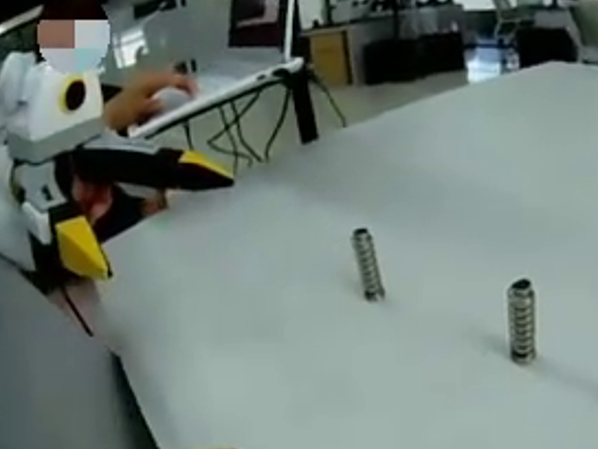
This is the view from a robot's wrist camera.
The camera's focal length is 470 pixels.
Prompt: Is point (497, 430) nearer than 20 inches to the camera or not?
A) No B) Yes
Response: B

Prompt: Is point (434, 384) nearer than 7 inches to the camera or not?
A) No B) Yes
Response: A

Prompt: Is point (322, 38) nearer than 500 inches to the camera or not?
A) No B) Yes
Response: B

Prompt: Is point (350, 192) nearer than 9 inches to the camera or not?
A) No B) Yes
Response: A

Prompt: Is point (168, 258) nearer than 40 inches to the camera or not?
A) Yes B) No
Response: A

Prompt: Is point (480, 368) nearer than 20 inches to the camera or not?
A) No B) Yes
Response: B

